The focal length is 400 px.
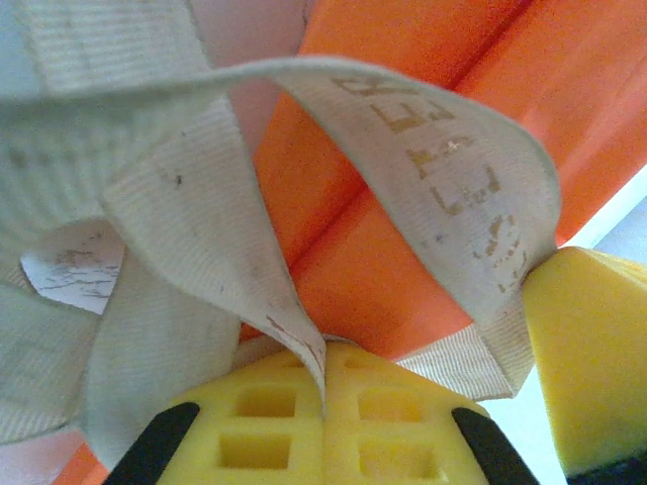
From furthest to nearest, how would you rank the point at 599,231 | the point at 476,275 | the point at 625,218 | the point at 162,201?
1. the point at 625,218
2. the point at 599,231
3. the point at 476,275
4. the point at 162,201

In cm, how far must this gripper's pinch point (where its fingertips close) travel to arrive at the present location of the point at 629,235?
55.8

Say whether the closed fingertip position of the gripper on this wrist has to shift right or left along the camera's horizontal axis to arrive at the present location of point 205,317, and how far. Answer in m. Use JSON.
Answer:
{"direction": "left", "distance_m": 0.022}

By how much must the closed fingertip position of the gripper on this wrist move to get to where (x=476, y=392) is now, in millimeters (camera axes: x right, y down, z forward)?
(37, 8, 2)

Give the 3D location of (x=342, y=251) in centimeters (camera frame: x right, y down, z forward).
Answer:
(0.4, 0.2, 7.8)

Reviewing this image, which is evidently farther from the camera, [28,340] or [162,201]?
[28,340]

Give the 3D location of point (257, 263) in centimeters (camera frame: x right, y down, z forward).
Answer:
(-1.1, 0.4, 6.9)

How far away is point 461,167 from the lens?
68mm

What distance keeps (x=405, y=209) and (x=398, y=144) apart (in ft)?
0.04

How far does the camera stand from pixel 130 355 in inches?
2.87

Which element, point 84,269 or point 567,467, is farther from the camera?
point 84,269

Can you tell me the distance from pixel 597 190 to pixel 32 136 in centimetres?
10.8

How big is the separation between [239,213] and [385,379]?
0.04 meters

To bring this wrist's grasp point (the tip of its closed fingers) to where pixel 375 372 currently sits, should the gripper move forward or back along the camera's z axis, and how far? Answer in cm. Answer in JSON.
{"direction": "back", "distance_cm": 1.9}

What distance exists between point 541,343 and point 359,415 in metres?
0.04

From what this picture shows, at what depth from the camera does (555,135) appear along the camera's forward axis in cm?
7.6

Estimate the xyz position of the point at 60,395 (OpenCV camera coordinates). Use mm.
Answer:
(-55, 32, 82)

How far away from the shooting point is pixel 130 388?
0.244ft

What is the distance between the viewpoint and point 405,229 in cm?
7.3

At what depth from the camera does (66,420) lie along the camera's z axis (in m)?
0.08

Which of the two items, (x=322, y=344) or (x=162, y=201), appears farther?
(x=322, y=344)

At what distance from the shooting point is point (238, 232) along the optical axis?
66 mm

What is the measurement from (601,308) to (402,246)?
3.6cm

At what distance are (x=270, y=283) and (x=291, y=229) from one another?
11mm

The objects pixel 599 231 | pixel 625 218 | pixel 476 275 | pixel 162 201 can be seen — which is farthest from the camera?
pixel 625 218

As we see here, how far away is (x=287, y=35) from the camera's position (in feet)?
0.26

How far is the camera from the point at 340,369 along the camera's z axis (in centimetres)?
7.7
